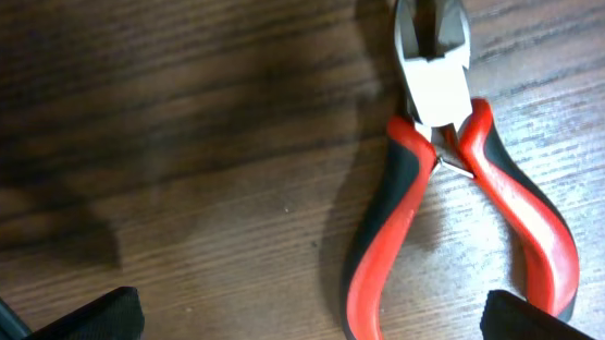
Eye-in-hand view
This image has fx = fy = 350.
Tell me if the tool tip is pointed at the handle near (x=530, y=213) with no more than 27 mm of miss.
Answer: No.
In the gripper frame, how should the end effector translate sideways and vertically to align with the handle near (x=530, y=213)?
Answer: Right 58 mm; up 24 mm.
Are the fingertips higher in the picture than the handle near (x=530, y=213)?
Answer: No.
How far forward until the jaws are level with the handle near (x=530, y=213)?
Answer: Roughly 9 mm.
